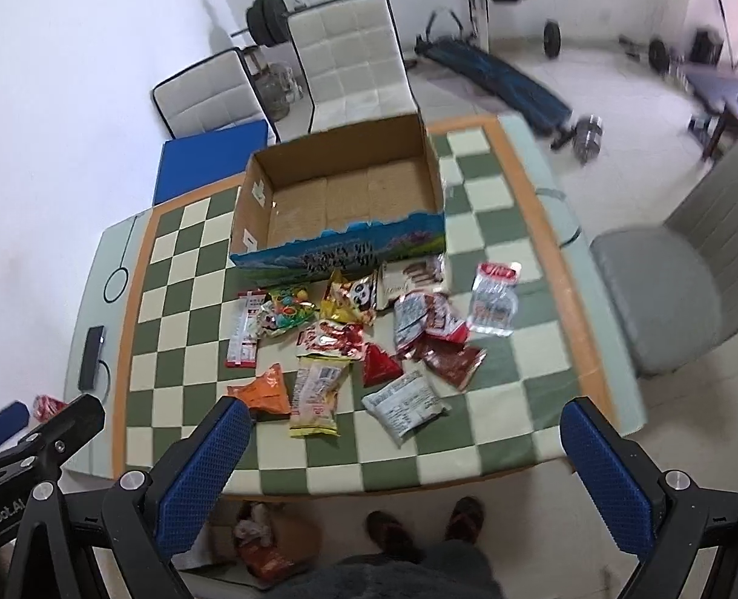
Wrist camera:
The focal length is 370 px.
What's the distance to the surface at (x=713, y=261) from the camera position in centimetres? 64.8 centimetres
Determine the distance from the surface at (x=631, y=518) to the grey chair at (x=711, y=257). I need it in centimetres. 100.9 centimetres
